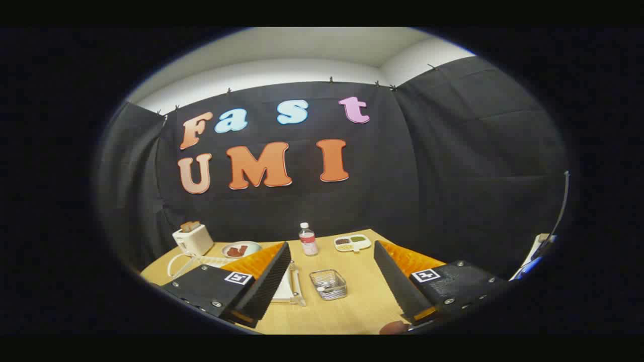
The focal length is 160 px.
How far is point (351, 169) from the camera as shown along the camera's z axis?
0.865m

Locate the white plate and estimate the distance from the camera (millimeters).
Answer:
(283, 290), 370 millimeters

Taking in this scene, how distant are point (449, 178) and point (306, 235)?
78.3 centimetres

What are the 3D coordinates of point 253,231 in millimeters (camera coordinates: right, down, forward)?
(-391, 271, 795)

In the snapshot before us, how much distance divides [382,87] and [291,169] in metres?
0.902

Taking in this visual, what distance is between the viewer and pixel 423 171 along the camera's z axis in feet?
2.823

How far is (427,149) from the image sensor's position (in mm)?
810

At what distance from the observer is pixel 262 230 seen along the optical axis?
801mm

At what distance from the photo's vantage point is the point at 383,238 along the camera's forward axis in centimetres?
67.4

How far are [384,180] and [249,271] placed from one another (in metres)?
0.887

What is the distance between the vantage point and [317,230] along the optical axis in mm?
840

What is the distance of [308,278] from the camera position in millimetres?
437

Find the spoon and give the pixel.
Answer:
(326,288)

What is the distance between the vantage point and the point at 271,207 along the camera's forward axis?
2.653ft

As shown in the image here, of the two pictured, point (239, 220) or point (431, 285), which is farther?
point (239, 220)

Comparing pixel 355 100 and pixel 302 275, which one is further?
pixel 355 100

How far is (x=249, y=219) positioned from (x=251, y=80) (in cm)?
110.4

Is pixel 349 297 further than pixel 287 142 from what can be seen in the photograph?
No

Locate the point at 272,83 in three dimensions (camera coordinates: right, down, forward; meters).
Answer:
(-0.382, -0.843, 0.888)
